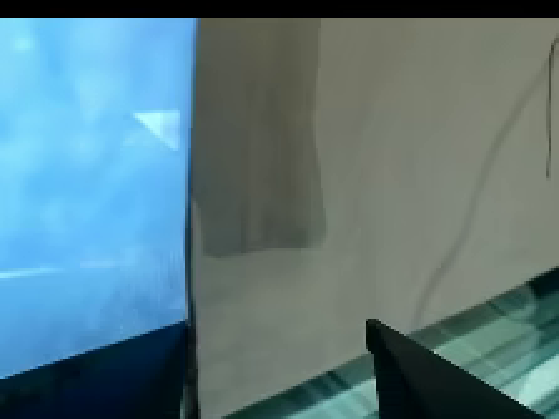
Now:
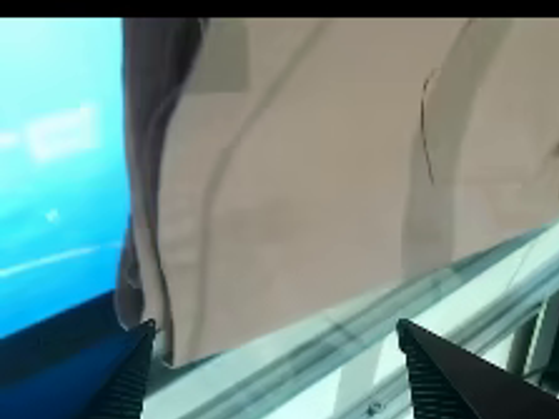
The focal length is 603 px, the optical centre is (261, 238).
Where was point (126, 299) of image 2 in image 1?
moved
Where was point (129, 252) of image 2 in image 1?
moved
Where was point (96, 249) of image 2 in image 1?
moved
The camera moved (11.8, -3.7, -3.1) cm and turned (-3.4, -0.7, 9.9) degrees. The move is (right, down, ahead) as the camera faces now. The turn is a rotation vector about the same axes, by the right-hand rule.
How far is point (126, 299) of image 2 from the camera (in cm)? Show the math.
In image 1: it moved, so can't triangulate
Depth ≈ 25.8 cm
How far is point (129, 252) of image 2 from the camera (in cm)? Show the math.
In image 1: it moved, so can't triangulate
Depth ≈ 24.9 cm
